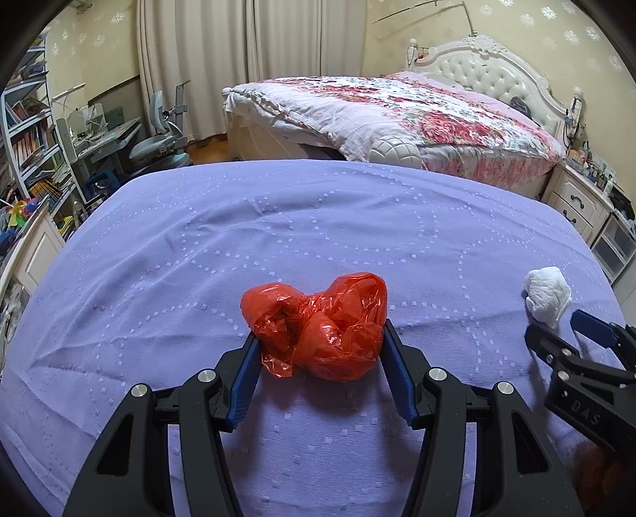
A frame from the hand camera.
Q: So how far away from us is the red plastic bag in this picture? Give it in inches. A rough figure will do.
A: 4 inches
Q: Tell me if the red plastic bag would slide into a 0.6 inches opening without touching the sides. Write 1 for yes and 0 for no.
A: 0
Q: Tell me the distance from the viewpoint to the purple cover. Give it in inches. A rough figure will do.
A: 6 inches
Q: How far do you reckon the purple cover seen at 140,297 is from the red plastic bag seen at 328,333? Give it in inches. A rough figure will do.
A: 6 inches
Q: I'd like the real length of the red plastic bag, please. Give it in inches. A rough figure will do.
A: 2 inches
